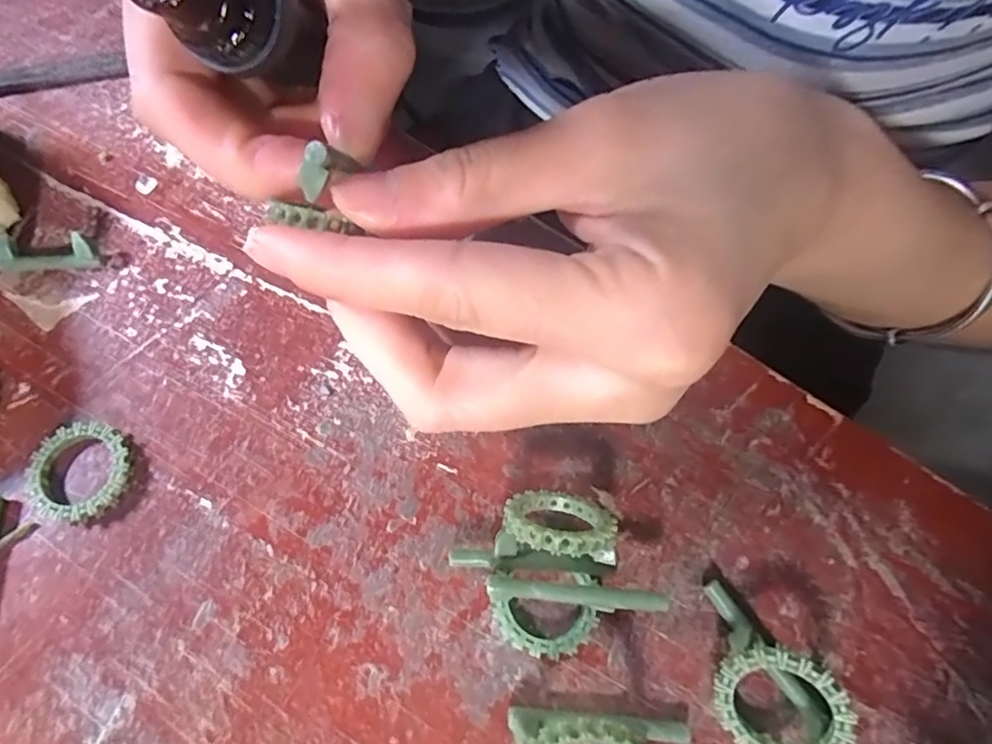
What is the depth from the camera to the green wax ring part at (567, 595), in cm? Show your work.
Opposite edges: (486, 591), (669, 609)
True size across the line of sight ≈ 4.4 cm
Size in the image = √((669 - 486)² + (609 - 591)²) = 184 px
Focal length ≈ 570 px
Depth = focal length × true size / size in the image = 570 × 4.4 / 184 = 13.6 cm
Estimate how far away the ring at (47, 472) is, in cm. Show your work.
Opposite edges: (25, 473), (132, 473)
True size across the line of sight ≈ 2.8 cm
Size in the image = 132 - 25 = 107 px
Depth = focal length × true size / size in the image = 570 × 2.8 / 107 = 14.9 cm
